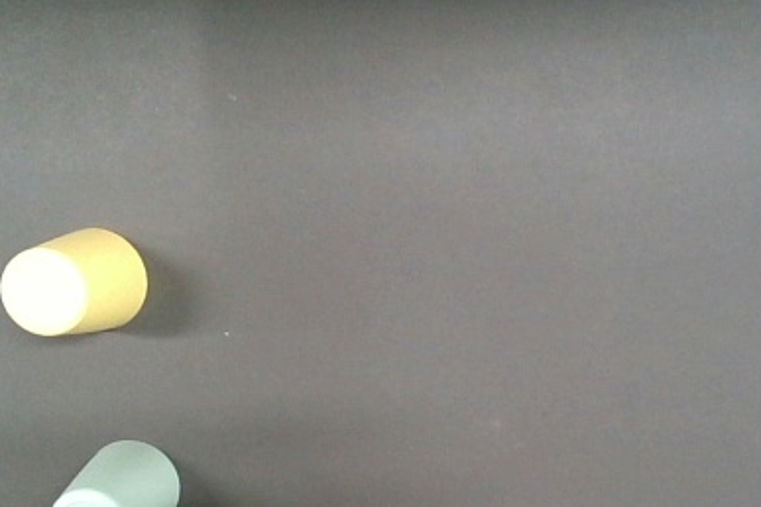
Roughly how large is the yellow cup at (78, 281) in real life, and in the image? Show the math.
Actual size ≈ 10.2 cm
Edges: (0, 295), (144, 271)
Apparent size = √((144 − 0)² + (295 − 271)²) = 146 px
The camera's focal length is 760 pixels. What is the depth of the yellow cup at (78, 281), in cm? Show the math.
Depth = focal length × actual size ÷ apparent size = 760 × 10.2 ÷ 146 = 53.1 cm
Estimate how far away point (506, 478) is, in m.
0.60
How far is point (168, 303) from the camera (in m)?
0.57
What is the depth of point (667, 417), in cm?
59.0
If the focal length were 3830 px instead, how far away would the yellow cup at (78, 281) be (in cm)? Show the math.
Depth = focal length × actual size ÷ apparent size = 3830 × 10.2 ÷ 146 = 267.6 cm
